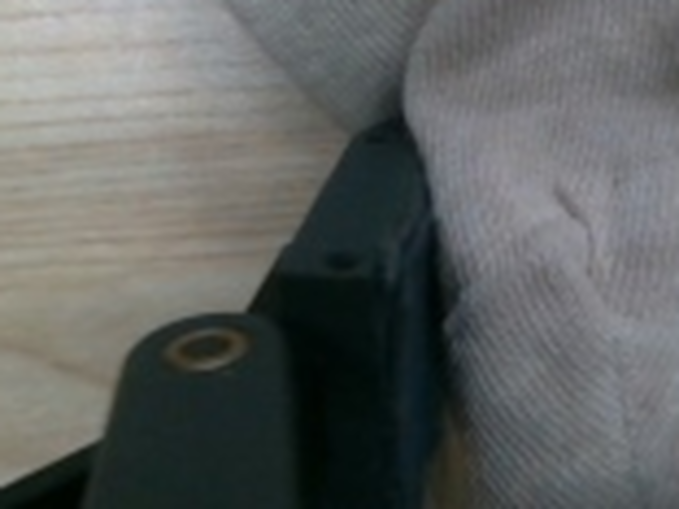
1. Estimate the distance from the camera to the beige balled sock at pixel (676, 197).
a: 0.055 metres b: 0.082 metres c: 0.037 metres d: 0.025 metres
b: 0.082 metres
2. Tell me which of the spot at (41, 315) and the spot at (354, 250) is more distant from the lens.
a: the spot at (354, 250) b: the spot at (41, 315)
b: the spot at (41, 315)
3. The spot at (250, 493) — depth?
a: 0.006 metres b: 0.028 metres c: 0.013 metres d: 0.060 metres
d: 0.060 metres
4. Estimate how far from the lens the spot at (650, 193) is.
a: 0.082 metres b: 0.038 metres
a: 0.082 metres
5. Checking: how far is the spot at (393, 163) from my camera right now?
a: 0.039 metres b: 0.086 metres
b: 0.086 metres
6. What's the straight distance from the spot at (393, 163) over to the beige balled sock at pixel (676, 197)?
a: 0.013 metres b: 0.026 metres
b: 0.026 metres
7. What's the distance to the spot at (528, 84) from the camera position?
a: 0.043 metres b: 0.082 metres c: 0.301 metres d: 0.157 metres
b: 0.082 metres
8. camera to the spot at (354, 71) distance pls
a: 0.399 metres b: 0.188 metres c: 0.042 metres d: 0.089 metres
d: 0.089 metres
